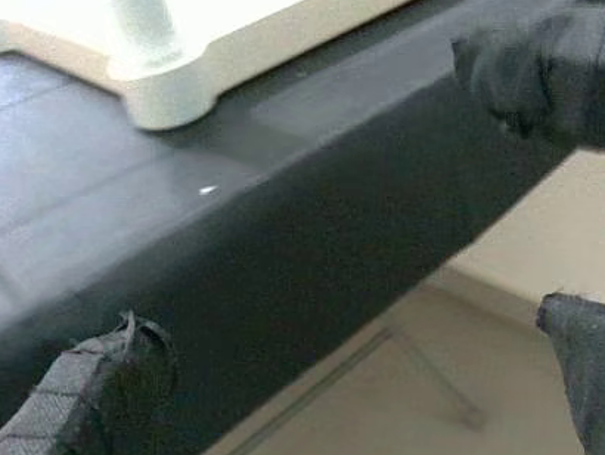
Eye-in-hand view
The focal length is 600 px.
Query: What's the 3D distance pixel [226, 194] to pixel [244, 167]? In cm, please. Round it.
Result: approximately 2 centimetres
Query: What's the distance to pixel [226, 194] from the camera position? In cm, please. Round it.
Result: approximately 30 centimetres
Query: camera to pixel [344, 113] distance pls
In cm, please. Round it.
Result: approximately 34 centimetres
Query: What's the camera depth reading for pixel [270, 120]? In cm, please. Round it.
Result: approximately 36 centimetres
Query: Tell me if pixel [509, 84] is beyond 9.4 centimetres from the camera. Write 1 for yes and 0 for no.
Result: 1
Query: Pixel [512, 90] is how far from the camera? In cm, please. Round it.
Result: approximately 13 centimetres
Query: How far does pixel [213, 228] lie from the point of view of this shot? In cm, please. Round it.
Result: approximately 29 centimetres
